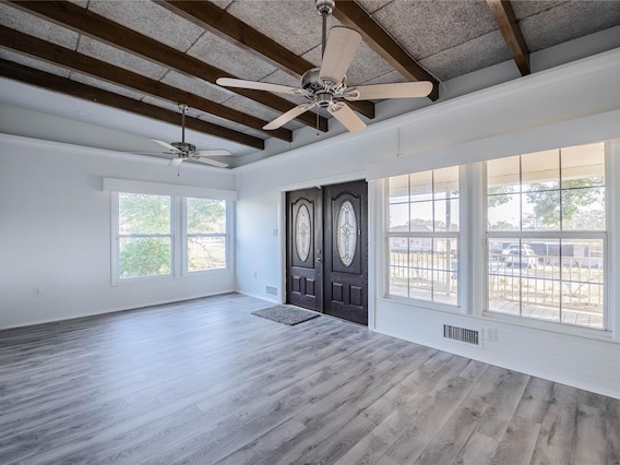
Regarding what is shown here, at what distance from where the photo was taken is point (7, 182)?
172 inches

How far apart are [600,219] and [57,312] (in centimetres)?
689

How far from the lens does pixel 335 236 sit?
4.91 metres

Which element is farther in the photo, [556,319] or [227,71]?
[227,71]

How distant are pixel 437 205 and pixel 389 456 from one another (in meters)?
2.68

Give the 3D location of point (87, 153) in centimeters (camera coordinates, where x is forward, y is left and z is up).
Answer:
(503, 360, 129)

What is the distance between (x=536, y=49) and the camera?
2.90 m

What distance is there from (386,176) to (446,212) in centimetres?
85

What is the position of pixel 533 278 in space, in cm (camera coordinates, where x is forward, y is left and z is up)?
(298, -222, -46)

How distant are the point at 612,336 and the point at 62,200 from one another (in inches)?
272

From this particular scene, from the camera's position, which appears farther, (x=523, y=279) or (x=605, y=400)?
(x=523, y=279)

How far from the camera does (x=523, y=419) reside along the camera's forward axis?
2.21 meters

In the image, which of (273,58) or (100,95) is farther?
(100,95)

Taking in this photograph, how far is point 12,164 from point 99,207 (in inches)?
46.3

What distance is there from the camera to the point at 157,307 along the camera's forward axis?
18.2ft

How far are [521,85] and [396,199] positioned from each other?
175 cm

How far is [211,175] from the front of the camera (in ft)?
21.5

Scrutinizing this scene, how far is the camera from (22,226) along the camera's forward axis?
4480mm

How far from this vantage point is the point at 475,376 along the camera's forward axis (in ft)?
9.44

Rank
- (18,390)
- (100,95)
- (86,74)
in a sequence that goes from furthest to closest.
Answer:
1. (100,95)
2. (86,74)
3. (18,390)

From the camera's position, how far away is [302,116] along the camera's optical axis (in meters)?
4.52

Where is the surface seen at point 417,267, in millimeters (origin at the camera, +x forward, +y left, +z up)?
(3844, -1369, -450)

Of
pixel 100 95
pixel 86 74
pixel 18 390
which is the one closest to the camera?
pixel 18 390
